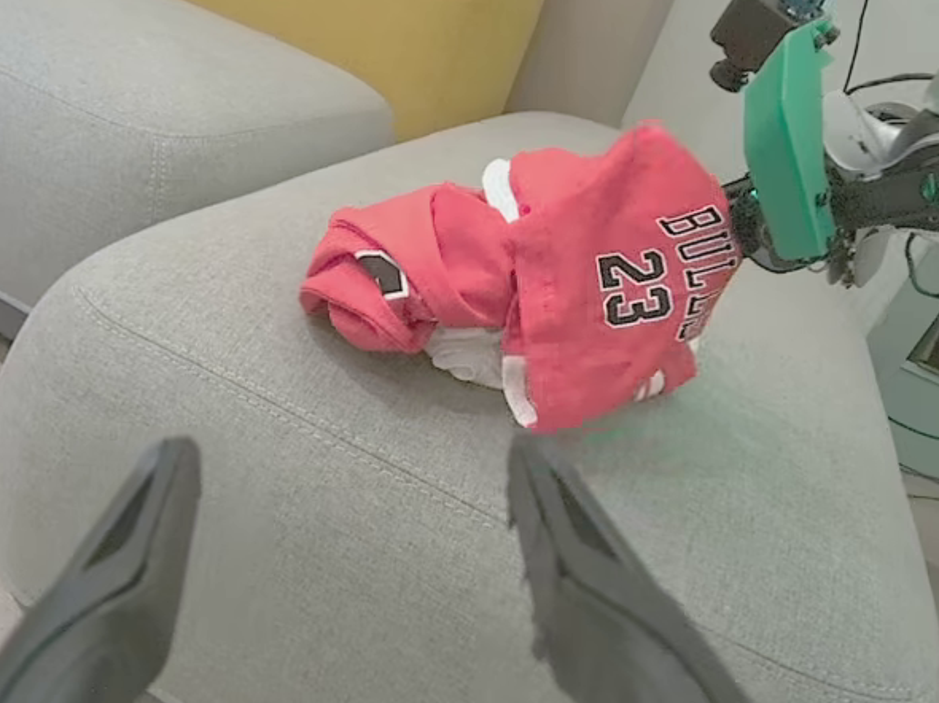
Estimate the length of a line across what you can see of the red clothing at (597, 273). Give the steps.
Real size ~ 19.3 cm
Opposite edges: (361, 349), (731, 231)
Apparent size = sqrt((731 - 361)**2 + (349 - 231)**2) = 388 px
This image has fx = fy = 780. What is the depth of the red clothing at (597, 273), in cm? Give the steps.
Distance from the camera = focal length * real size / apparent size = 780 * 19.3 / 388 = 38.8 cm
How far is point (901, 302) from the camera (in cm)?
135.5
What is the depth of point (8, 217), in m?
0.781
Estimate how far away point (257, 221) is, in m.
0.538
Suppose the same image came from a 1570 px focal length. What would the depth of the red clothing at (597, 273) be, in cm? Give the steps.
Distance from the camera = focal length * real size / apparent size = 1570 * 19.3 / 388 = 78.1 cm
